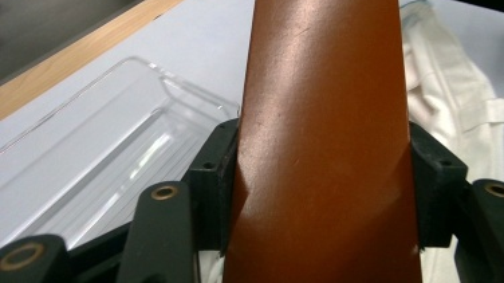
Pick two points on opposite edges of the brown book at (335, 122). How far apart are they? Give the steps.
True size: about 4.8 cm
Edges: (240, 122), (408, 122)
Size in the image = 408 - 240 = 168 px
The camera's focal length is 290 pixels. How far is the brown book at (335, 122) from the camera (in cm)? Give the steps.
Distance from the camera = focal length * true size / size in the image = 290 * 4.8 / 168 = 8.3 cm
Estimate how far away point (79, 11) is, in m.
1.476
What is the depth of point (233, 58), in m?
0.387
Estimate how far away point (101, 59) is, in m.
0.394
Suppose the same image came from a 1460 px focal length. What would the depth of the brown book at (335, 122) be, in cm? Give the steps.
Distance from the camera = focal length * true size / size in the image = 1460 * 4.8 / 168 = 41.7 cm
